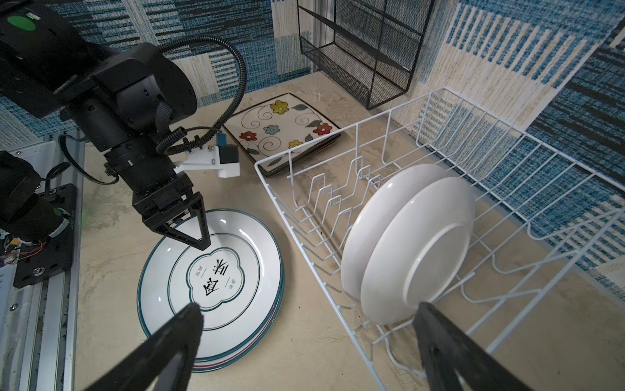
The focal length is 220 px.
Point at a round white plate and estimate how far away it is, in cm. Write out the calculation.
Location: (420, 251)
Edge pixels: (374, 321), (466, 182)
Size in the image = sqrt((466 - 374)**2 + (321 - 182)**2) = 167 px
Actual size ~ 18.5 cm
Distance from the camera = focal length * actual size / size in the image = 220 * 18.5 / 167 = 24.4 cm
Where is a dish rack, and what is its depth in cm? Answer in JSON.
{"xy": [550, 208], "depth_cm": 39.5}
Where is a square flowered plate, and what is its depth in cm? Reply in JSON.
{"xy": [283, 123], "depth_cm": 54.1}
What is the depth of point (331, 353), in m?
0.298
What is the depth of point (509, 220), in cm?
41.9
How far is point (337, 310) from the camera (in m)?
0.224
